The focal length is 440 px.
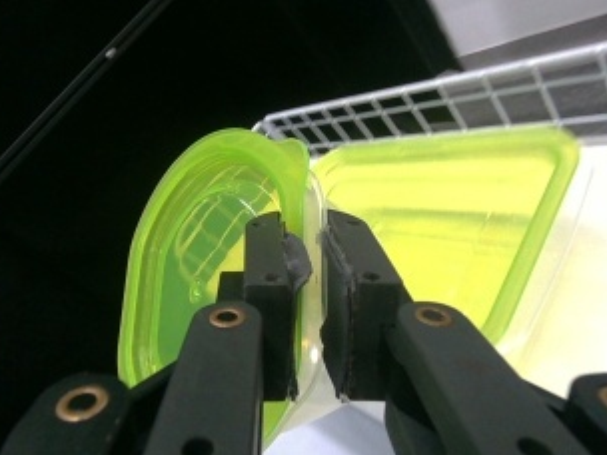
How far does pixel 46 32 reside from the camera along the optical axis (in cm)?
99.6

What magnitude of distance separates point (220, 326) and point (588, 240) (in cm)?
18.5

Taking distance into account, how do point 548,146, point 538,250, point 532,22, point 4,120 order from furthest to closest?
point 532,22 > point 4,120 > point 548,146 > point 538,250

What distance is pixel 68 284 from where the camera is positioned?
1.128 metres

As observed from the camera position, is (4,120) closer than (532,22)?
Yes

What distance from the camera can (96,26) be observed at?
3.495ft

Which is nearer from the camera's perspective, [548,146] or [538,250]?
[538,250]

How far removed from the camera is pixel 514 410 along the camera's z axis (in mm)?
54

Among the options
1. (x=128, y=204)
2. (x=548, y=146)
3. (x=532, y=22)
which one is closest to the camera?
(x=548, y=146)

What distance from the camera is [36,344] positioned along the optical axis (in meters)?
1.095

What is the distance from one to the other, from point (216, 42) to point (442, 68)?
38.83 inches

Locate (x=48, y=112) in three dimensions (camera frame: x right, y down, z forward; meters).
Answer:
(-0.623, -0.281, 1.004)

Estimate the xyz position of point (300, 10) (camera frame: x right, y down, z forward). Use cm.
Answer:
(-1.2, -72.5, 144.6)

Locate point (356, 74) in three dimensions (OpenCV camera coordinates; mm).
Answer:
(192, -567, 1627)

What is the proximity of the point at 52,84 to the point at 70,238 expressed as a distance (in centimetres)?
39.6

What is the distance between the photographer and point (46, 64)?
1.005 meters

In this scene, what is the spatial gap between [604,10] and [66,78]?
1.663 metres

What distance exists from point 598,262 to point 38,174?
45.47 inches

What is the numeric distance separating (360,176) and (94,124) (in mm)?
1041

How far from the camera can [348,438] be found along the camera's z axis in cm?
42.9

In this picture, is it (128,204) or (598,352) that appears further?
(128,204)

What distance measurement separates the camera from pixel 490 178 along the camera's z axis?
20.3cm

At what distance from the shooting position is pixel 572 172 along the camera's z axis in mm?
167
